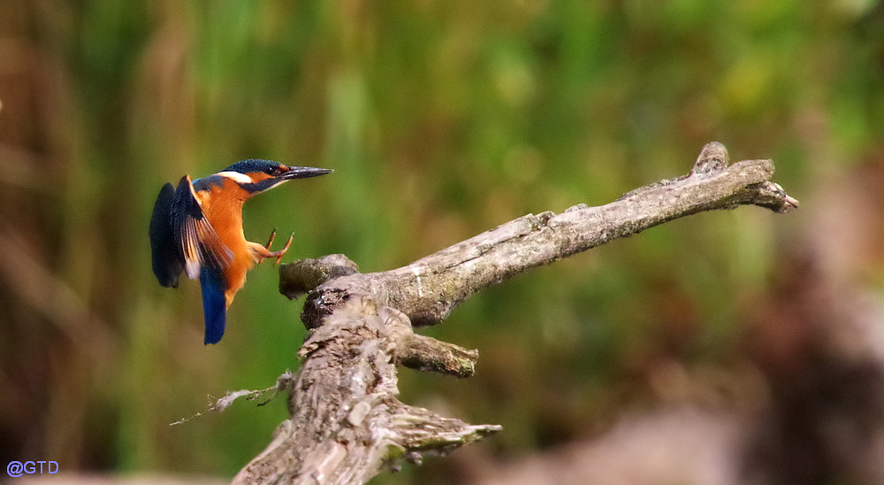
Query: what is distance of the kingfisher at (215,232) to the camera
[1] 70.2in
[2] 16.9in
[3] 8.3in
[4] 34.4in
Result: [4]
